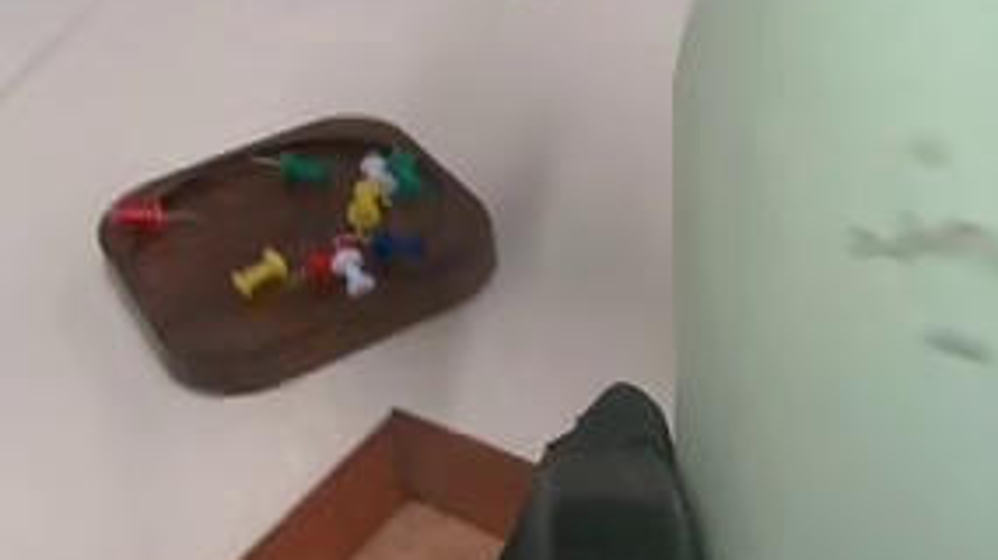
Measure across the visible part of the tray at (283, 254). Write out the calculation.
Actual size: about 8.7 cm
Edge pixels: (136, 314), (461, 184)
Apparent size = sqrt((461 - 136)^2 + (314 - 184)^2) = 350 px
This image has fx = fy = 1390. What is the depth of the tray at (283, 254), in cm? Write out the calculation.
Depth = focal length * actual size / apparent size = 1390 * 8.7 / 350 = 34.6 cm
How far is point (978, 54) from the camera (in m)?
0.069
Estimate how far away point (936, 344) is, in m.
0.066
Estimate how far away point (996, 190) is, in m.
0.067
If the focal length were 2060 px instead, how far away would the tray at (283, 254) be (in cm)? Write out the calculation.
Depth = focal length * actual size / apparent size = 2060 * 8.7 / 350 = 51.2 cm
